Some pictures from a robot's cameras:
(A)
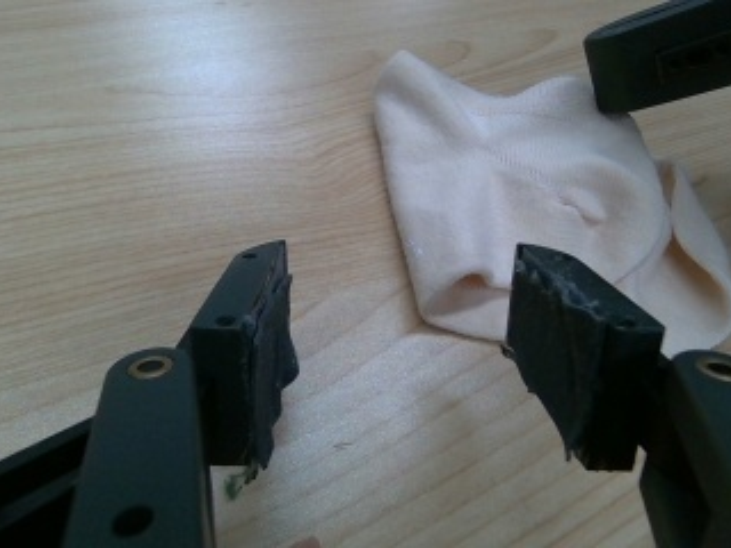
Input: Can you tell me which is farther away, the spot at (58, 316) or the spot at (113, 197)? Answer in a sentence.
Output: The farther one is the spot at (113, 197).
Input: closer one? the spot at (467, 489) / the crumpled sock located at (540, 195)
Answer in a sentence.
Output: It looks like the spot at (467, 489) is nearer.
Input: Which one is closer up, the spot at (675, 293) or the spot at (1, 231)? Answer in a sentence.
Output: Pretty sure it's the spot at (1, 231).
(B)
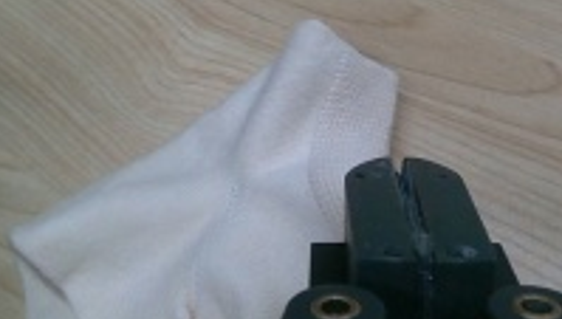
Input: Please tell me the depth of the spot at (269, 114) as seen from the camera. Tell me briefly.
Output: Close to 127 millimetres.
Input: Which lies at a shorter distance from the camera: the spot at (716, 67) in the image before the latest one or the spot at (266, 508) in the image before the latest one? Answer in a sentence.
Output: The closer one is the spot at (266, 508) in the image before the latest one.
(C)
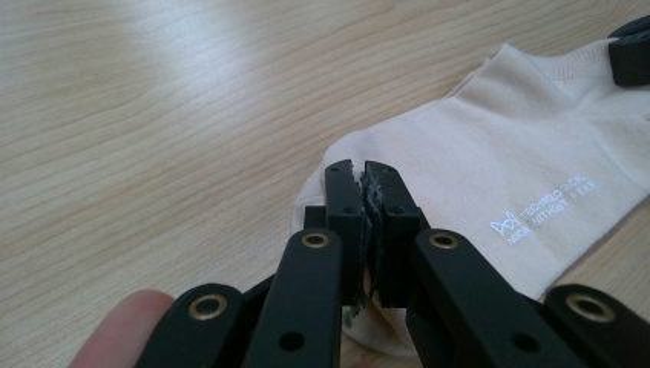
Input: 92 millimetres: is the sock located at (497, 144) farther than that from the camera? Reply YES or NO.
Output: YES
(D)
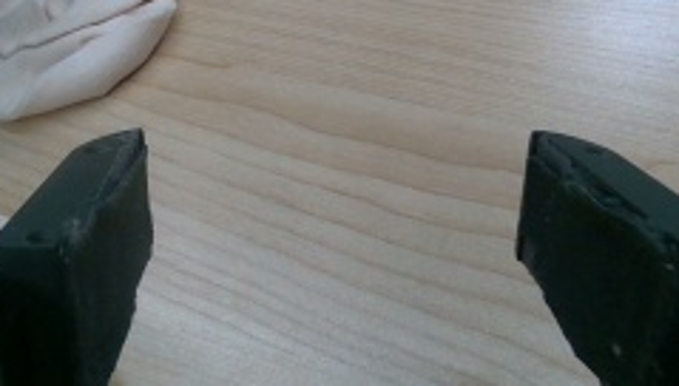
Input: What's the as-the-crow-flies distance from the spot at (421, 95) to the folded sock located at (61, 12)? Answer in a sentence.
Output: The distance is about 142 millimetres.
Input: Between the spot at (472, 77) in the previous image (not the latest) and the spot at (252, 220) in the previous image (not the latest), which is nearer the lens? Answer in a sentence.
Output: The closer one is the spot at (252, 220) in the previous image (not the latest).
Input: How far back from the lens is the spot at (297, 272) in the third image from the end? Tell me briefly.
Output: Around 105 millimetres.
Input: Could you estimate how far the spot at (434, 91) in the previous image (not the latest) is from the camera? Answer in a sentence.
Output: It's about 171 millimetres away.
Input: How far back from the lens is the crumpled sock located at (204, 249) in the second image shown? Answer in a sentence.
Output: Its depth is about 114 millimetres.
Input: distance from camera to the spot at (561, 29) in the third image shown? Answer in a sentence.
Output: I'd say 210 millimetres.
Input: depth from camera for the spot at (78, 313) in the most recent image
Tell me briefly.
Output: Around 69 millimetres.
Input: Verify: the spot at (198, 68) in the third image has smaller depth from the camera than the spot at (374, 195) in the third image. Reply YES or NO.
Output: NO
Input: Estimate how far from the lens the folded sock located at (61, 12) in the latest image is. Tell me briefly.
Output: Depth: 226 millimetres.
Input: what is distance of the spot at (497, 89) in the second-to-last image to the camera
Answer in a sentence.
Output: The camera is 157 millimetres from the spot at (497, 89) in the second-to-last image.
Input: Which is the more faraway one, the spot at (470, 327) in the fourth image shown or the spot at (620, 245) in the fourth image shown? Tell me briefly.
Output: the spot at (470, 327) in the fourth image shown
